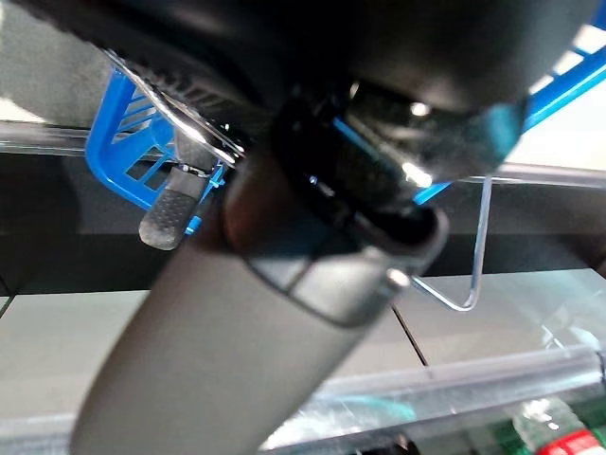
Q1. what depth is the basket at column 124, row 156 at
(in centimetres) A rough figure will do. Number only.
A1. 27

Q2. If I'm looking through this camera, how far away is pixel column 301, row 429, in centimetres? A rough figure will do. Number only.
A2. 23

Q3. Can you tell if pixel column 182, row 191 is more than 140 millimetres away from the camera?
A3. nope

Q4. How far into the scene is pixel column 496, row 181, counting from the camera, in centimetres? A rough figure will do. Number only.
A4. 64

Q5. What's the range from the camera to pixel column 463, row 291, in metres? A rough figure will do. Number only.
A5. 0.78

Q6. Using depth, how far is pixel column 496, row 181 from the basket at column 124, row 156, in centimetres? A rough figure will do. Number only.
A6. 71

